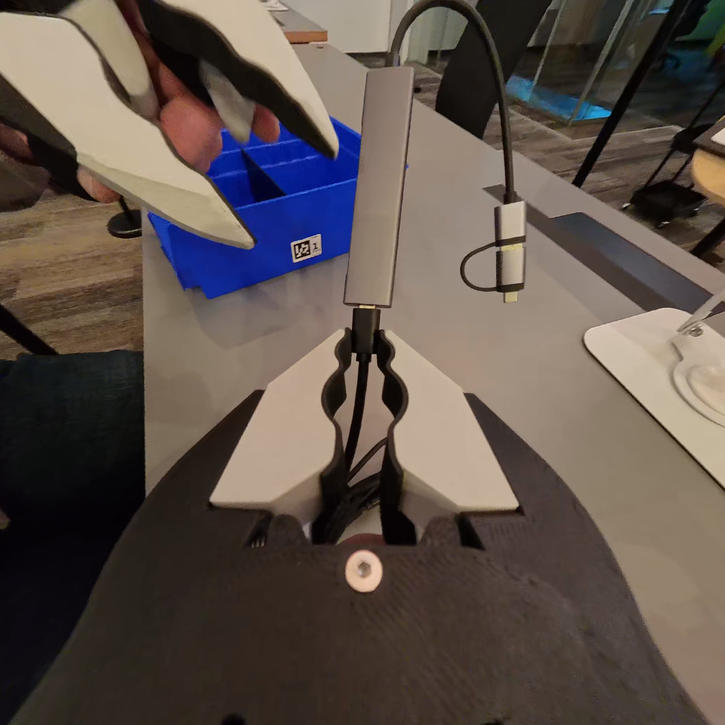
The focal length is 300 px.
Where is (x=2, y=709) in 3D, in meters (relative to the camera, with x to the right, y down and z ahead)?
(-0.226, 0.217, 0.191)

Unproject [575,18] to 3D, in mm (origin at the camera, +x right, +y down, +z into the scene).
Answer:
(2431, -3928, 3476)

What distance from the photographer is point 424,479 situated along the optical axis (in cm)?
6.8

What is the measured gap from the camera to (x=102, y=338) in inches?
47.21

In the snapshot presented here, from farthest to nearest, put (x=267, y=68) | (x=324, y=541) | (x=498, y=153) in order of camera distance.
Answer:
(x=498, y=153) → (x=324, y=541) → (x=267, y=68)

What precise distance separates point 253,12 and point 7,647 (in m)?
0.39

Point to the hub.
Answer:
(381, 188)

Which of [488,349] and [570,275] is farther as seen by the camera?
[570,275]

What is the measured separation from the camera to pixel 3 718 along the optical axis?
189 mm

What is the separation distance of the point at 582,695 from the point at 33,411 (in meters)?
0.41

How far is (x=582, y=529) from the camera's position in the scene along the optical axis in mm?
60

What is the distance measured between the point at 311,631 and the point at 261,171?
1.579 ft

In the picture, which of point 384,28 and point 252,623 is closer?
point 252,623

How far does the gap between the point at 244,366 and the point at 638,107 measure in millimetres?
5020

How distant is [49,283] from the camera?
1366mm

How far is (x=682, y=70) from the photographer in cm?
395.2

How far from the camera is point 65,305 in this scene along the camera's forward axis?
4.226ft

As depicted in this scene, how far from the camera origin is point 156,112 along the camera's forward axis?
0.490ft

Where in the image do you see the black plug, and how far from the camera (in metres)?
(366,326), 0.136 metres
